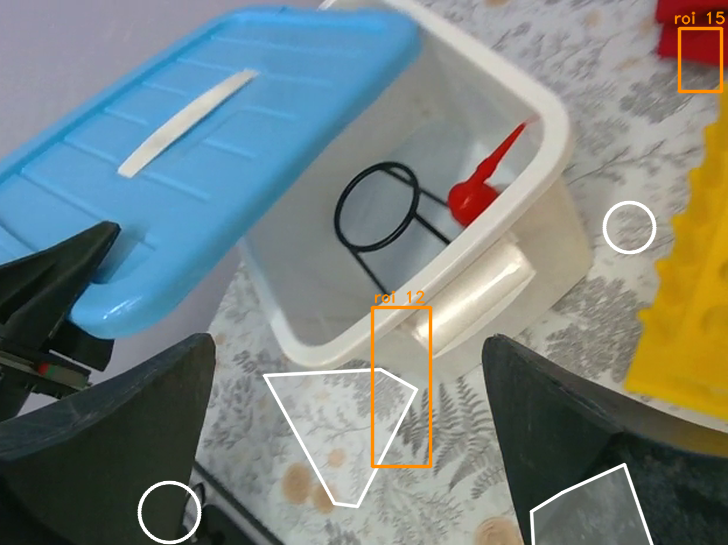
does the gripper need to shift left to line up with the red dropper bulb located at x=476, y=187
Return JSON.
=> {"answer": false}
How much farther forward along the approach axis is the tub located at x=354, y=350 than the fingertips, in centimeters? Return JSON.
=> {"answer_cm": 8.6}
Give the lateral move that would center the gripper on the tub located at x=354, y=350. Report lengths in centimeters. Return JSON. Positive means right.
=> {"right_cm": 0.3}
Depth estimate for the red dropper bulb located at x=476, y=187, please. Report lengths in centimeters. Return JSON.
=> {"answer_cm": 32.7}
